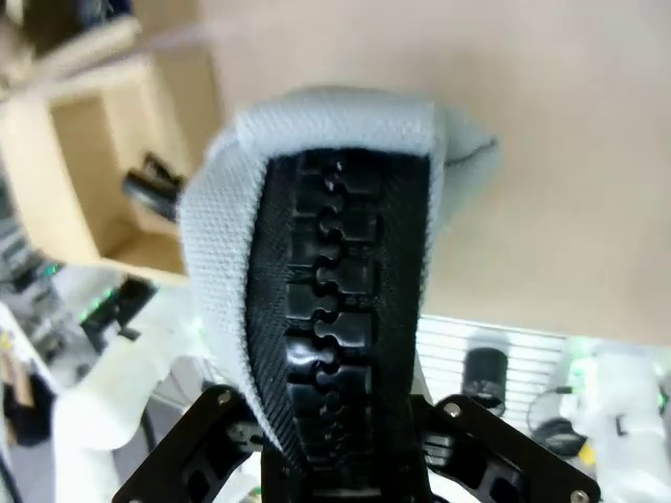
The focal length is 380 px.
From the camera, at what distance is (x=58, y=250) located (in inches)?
17.64

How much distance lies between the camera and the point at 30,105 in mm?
313

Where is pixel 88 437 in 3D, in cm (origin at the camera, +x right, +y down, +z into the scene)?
(-37.5, 26.9, 44.9)

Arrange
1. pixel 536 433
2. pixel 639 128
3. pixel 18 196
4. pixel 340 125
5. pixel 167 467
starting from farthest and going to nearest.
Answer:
1. pixel 536 433
2. pixel 18 196
3. pixel 639 128
4. pixel 167 467
5. pixel 340 125

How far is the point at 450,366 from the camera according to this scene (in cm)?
63.5

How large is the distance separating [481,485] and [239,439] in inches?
2.71

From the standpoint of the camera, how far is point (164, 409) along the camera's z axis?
3603 millimetres

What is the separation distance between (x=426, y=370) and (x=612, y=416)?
1.132 feet

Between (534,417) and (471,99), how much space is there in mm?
632

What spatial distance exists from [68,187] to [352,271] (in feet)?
1.48

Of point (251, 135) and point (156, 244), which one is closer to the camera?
point (251, 135)

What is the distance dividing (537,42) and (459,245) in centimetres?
19.9

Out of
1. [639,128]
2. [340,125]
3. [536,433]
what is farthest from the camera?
[536,433]

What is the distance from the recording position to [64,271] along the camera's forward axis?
1885 millimetres

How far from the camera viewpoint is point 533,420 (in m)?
0.64

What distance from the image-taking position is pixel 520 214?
0.31 metres

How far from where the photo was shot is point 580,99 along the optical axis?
0.780 feet

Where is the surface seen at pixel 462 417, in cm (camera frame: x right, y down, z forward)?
(3.4, 4.2, 9.2)

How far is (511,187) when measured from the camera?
0.30m

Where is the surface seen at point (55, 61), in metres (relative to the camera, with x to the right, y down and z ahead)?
(-0.276, -0.196, 0.264)

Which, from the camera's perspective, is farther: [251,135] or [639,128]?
[639,128]

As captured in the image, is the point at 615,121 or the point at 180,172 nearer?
the point at 615,121

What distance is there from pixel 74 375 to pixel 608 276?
293.8 centimetres
